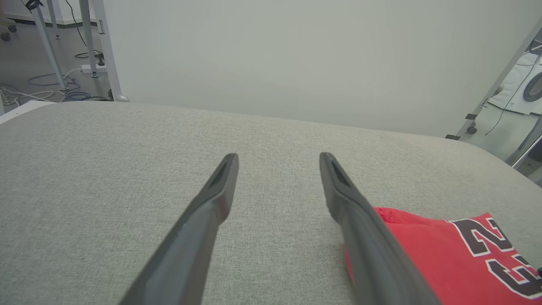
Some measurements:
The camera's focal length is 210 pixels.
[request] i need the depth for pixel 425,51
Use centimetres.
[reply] 58.2 centimeters
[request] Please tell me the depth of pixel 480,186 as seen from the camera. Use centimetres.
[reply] 35.7 centimeters
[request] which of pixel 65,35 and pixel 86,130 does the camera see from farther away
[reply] pixel 65,35
